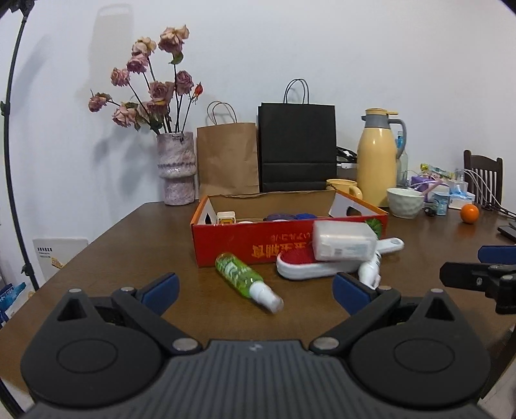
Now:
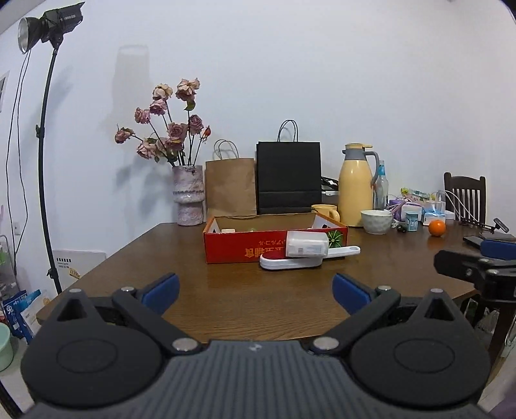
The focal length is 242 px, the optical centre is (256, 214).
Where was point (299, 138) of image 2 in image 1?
[309, 100]
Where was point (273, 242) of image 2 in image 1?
[292, 236]
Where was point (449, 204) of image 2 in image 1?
[472, 185]
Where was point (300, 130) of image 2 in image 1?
[311, 91]
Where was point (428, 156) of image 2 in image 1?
[447, 130]
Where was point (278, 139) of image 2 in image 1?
[284, 101]
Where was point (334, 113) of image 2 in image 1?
[348, 75]
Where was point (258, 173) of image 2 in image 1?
[261, 141]
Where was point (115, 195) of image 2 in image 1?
[94, 172]
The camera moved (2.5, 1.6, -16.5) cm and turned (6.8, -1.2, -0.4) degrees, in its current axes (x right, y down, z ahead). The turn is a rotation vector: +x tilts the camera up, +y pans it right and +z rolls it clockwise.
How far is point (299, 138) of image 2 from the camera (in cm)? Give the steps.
In image 1: (309, 100)
Lens distortion: too large to triangulate
Estimated depth ~ 101.9 cm
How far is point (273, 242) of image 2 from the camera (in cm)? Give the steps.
In image 1: (292, 236)
Lens distortion: small
Corrected for the turn = (292, 236) rotated by (-6.8, 1.2, 0.4) degrees = (298, 266)
Disparity in x = 298 - 273 = 25 px
Pixels from centre = 298 - 256 = 42 px
Depth = (focal length * move right - pixels from centre * move ahead) / disparity = (242 * 2.5 - 42 * (-16.5)) / 25 = (605 - (-693)) / 25 = 1298 / 25 = 51.9 cm
